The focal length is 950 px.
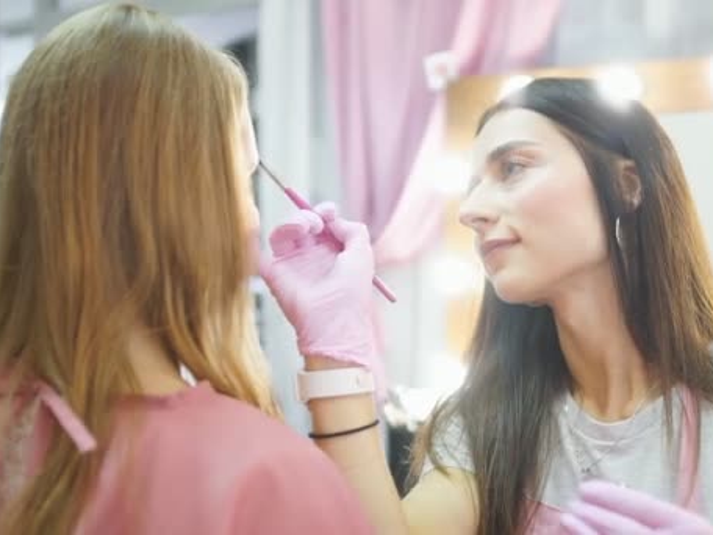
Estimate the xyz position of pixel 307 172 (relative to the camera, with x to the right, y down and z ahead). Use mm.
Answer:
(-80, -153, 1547)

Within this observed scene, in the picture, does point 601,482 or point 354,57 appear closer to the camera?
point 601,482

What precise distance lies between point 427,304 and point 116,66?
0.67m

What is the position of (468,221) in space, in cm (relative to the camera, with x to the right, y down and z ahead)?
(12, -5, 99)

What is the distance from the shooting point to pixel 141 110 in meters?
0.73

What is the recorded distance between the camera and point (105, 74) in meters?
0.73

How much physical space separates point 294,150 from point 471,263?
45cm

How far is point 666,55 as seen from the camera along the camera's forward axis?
4.79 feet

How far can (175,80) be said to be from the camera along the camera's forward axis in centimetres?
74

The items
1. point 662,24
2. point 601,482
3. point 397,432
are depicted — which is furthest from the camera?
point 662,24

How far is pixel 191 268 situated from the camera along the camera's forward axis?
0.75 m

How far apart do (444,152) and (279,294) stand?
516 millimetres

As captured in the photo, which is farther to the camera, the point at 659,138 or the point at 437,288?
the point at 437,288

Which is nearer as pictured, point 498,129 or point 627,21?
point 498,129

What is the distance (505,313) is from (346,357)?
0.23 meters

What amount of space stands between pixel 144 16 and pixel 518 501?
1.87ft

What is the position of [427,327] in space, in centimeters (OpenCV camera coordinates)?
(10, 8, 131)

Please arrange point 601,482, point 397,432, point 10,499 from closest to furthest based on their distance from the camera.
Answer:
point 10,499 → point 601,482 → point 397,432

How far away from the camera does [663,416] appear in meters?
0.90

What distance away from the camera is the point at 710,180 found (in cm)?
123

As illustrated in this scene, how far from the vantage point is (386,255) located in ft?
4.36

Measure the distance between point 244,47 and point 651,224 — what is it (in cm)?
110

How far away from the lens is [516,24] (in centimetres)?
151
